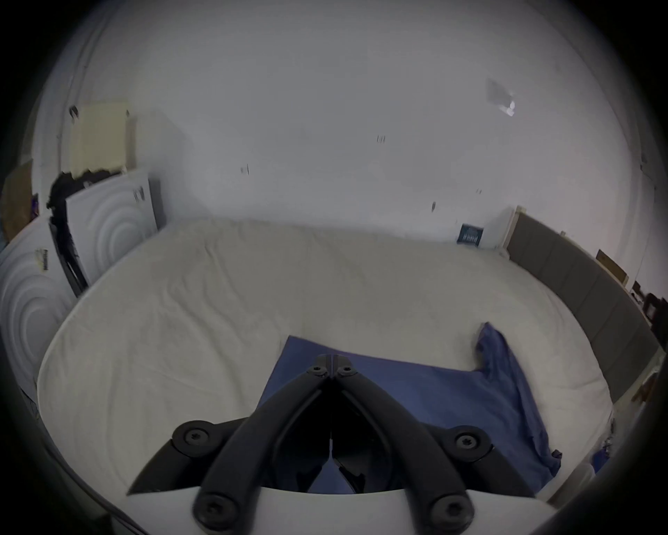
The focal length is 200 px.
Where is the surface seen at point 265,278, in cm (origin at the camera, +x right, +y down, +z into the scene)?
(-19.0, 2.7, 52.8)

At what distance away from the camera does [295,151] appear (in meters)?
0.809

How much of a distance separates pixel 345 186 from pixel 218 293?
729mm

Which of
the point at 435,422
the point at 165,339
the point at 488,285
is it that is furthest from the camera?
the point at 488,285

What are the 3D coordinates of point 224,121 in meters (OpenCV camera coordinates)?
(-0.544, -0.732, 0.703)

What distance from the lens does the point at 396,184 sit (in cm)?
88.5

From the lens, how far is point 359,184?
89.1cm

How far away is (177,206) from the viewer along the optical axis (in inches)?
36.40

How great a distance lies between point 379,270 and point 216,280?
0.497 m

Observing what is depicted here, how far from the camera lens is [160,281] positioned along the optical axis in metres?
0.437

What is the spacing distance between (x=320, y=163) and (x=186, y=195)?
800mm

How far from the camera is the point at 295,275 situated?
55.5cm

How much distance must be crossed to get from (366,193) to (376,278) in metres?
0.513

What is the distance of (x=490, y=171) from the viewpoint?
0.796 metres

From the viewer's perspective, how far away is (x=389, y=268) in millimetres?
655

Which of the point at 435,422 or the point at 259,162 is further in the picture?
the point at 259,162

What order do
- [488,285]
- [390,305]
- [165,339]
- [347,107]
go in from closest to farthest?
[165,339]
[390,305]
[488,285]
[347,107]

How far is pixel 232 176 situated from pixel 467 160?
1224 mm

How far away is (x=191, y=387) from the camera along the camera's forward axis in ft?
0.790

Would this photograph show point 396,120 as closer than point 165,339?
No

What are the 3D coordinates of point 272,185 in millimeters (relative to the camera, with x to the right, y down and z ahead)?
(-305, -411, 894)

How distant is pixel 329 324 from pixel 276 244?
411mm
